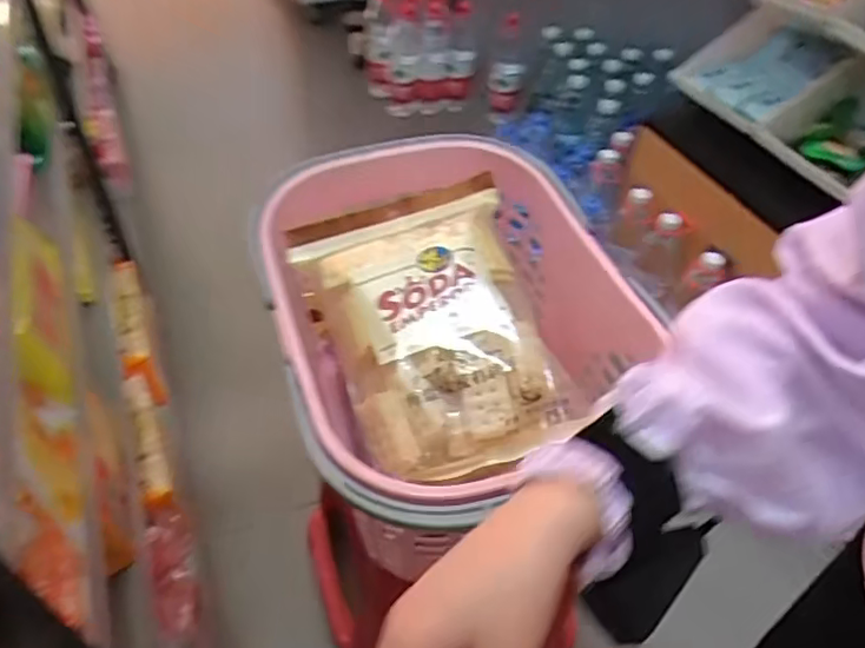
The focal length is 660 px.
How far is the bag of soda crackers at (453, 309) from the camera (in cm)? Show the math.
Edges: (379, 207), (492, 474)
Actual size ≈ 24.3 cm
Size in pixels = √((492 − 379)² + (474 − 207)²) = 290 px
Depth = focal length × actual size ÷ size in pixels = 660 × 24.3 ÷ 290 = 55.3 cm
